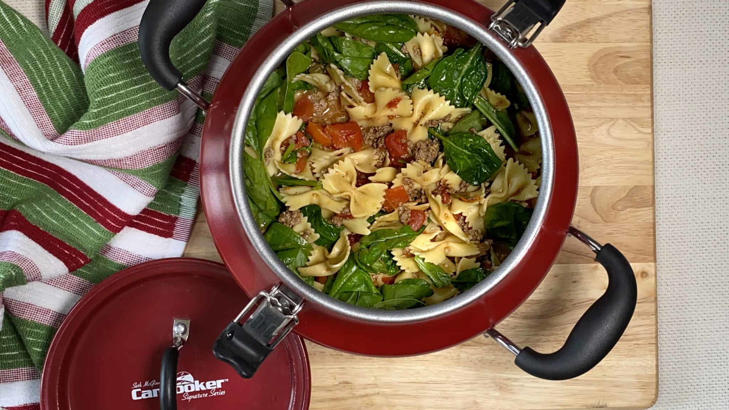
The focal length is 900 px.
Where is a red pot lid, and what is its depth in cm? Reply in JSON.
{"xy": [141, 335], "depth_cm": 72.2}
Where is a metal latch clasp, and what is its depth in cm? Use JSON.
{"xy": [271, 315], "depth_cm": 61.5}
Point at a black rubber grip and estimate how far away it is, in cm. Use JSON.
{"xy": [590, 325], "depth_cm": 63.8}
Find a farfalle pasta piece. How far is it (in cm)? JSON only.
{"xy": [381, 108], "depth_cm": 70.4}
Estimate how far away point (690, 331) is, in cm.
91.5
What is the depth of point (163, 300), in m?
0.72
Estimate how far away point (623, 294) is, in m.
0.64
